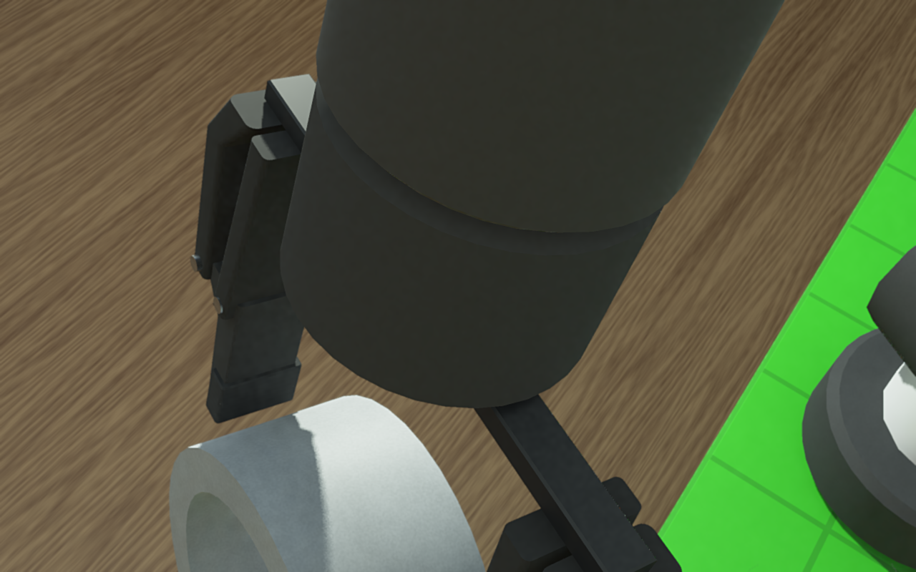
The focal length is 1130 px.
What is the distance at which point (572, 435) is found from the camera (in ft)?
4.36

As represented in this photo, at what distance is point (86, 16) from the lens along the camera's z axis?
164.1cm

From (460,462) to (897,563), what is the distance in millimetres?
844

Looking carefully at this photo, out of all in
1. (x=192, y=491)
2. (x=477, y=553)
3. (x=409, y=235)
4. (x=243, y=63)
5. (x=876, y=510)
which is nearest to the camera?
(x=409, y=235)

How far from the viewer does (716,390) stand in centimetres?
139.9

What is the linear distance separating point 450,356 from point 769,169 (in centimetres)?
154.4

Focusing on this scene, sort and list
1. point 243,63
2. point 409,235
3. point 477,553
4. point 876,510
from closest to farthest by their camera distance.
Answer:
1. point 409,235
2. point 477,553
3. point 876,510
4. point 243,63

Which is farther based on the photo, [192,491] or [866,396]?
[866,396]

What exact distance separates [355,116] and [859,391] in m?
0.37

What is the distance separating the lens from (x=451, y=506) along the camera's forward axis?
284mm

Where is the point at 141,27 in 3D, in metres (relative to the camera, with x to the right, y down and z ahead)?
(-0.462, -0.378, 1.643)

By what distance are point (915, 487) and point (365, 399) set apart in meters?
0.25

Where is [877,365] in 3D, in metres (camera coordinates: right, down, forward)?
(0.180, 0.034, 0.484)

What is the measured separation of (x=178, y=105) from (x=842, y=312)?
47.06 inches

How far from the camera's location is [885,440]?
46.1cm

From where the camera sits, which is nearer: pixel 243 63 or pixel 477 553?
pixel 477 553

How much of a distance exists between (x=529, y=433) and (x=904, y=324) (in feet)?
0.89

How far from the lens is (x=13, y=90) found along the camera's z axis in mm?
1533

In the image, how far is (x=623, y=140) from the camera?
15.5 cm

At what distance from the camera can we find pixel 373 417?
30.2 centimetres

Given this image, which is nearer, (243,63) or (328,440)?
(328,440)

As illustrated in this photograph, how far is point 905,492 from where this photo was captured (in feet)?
1.47

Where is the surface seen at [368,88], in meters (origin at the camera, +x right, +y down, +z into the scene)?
(-0.013, -0.028, 0.161)
